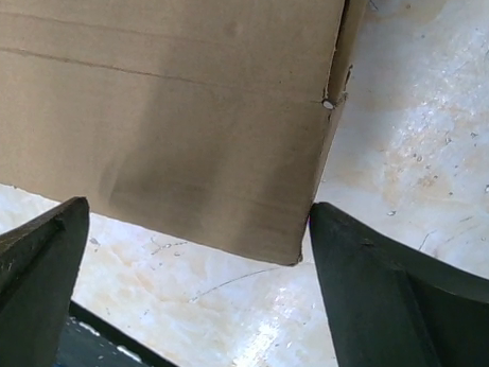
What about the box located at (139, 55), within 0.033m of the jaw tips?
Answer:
No.
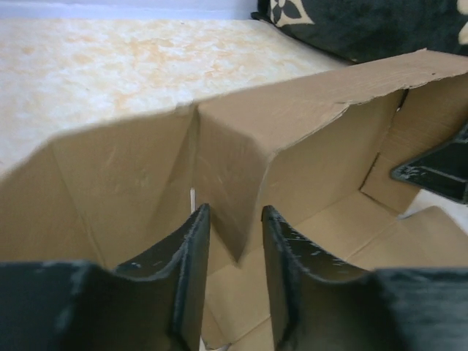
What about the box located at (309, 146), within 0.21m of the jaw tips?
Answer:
Yes.
